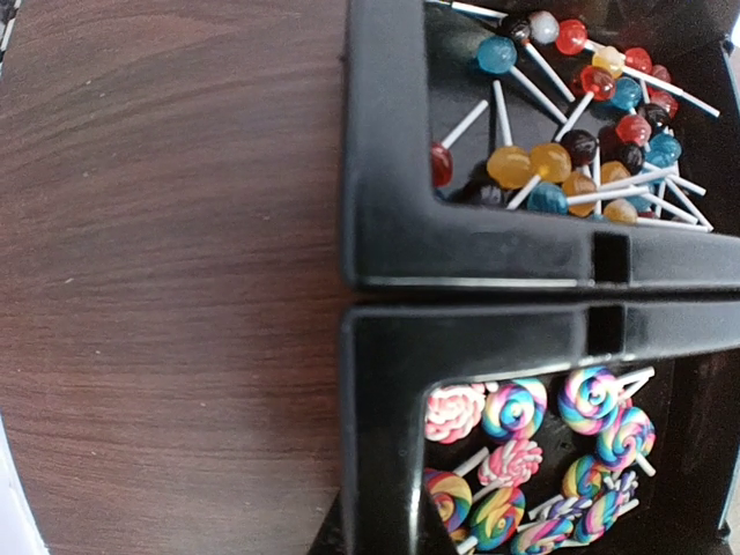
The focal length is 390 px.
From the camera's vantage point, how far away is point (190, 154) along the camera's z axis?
0.116 m

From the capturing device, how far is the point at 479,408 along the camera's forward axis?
11.7cm

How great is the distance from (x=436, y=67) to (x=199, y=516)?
188mm

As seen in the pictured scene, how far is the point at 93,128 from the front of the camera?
10.9cm

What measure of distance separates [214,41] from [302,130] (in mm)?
52

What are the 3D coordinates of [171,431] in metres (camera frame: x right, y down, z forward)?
(-0.074, 0.051, 0.119)

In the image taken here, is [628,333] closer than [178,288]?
Yes

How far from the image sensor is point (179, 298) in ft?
0.387

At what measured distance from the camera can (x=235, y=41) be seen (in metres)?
0.116

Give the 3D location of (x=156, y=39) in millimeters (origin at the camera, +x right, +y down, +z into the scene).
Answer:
(-86, -96, 111)

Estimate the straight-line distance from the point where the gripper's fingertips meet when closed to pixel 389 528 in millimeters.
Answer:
45

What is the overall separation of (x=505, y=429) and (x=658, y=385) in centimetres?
8.4

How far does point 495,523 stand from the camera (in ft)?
0.373

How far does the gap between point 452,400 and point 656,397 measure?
0.104m

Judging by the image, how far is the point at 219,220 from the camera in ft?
0.390

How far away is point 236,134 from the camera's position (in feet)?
0.389

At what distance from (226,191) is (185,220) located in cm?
1.7

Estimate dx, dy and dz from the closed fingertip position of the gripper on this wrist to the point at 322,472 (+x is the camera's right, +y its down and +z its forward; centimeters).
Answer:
(-2.2, 1.2, 3.4)

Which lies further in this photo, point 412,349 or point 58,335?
point 58,335

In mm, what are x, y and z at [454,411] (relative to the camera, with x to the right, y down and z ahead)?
(23, 38, 116)

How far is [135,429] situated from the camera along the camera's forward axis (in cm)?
11.6

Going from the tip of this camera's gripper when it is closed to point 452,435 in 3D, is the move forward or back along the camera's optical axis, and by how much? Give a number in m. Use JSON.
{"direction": "forward", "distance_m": 0.023}

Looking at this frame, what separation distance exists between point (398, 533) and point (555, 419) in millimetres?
100

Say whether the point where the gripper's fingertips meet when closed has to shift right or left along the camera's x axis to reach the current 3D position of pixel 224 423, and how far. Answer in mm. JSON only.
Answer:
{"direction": "left", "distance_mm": 54}
